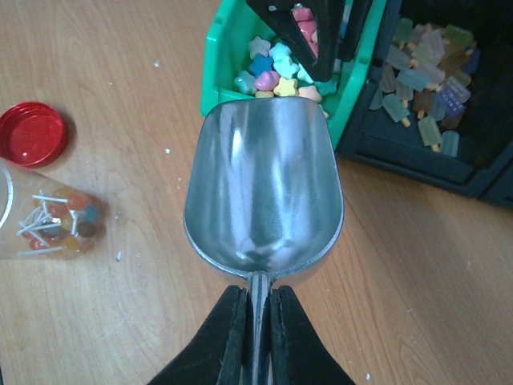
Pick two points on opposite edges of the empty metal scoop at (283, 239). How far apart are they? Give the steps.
Actual size ≈ 4.7 cm
Edges: (193, 246), (337, 235)
Apparent size = sqrt((337 - 193)^2 + (246 - 235)^2) = 144 px
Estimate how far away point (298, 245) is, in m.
0.11
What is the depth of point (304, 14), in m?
0.25
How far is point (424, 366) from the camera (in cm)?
25.3
